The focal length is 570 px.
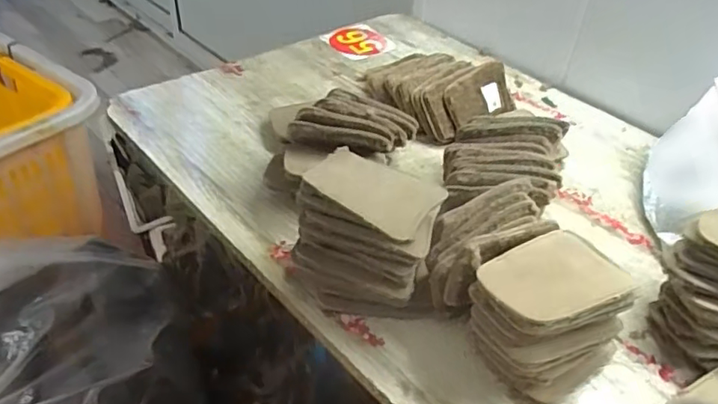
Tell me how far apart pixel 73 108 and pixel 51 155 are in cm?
9.8

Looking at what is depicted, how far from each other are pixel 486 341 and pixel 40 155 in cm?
92.5

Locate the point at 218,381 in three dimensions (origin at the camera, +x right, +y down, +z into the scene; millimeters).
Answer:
(-226, 288, 911)

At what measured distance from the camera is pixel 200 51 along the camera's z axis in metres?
2.403

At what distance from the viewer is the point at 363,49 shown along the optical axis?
3.419 feet

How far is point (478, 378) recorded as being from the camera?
505mm

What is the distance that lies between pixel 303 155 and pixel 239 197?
0.301ft

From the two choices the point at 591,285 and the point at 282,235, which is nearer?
the point at 591,285

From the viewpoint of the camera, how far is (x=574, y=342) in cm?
46.0

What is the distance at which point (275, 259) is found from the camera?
0.606 metres

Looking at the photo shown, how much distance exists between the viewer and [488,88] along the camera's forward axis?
81.3 cm

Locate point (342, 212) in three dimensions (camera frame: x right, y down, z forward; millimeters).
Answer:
(-14, 10, 492)

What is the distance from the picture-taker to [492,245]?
493 mm

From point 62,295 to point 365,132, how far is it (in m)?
0.559

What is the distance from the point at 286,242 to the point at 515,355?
0.282 m

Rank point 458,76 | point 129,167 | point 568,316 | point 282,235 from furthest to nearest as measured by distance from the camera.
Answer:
point 129,167 → point 458,76 → point 282,235 → point 568,316

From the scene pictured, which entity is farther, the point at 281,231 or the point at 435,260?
the point at 281,231

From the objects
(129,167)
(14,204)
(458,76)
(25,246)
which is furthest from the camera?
(129,167)

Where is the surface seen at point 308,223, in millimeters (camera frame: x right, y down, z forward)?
(-45, 19, 509)

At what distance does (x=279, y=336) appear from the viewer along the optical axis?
1.058m

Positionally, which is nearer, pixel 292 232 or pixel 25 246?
pixel 292 232

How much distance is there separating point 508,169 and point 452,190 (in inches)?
2.75

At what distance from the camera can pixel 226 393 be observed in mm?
919
